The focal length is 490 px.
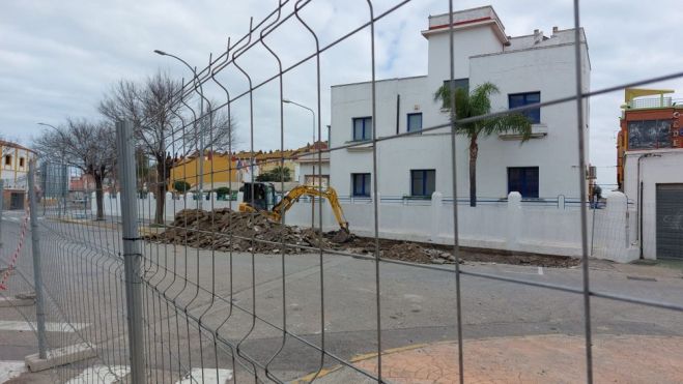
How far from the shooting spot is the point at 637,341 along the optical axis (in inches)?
229

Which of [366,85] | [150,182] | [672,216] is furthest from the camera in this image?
[366,85]

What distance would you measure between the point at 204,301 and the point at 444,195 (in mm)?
9452

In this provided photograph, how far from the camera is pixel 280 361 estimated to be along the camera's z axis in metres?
4.93

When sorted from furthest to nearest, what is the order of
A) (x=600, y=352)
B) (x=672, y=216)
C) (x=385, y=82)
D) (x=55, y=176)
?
(x=385, y=82) > (x=672, y=216) > (x=600, y=352) > (x=55, y=176)

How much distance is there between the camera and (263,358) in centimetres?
500

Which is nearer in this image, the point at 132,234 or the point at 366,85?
the point at 132,234

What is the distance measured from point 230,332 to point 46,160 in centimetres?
276

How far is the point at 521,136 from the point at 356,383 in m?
3.00

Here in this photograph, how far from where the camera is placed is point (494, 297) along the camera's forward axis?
27.4ft

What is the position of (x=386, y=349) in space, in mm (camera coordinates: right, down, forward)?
(491, 1737, 5391)

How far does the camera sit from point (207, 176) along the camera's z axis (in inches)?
103

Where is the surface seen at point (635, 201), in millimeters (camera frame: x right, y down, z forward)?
(8108, 257, 13469)

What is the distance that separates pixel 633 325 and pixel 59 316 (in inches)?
275

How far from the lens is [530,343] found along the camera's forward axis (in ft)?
18.6

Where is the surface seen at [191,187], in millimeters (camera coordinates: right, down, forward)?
(-972, -27, 3164)

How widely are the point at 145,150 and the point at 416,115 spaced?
19104 mm

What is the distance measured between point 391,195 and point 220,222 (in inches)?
488

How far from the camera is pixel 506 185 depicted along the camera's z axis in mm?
15719

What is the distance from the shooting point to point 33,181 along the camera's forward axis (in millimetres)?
4805

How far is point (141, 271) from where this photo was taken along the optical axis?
2.81 m

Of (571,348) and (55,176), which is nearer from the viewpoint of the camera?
(55,176)

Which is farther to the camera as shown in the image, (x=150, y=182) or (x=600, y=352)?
(x=600, y=352)
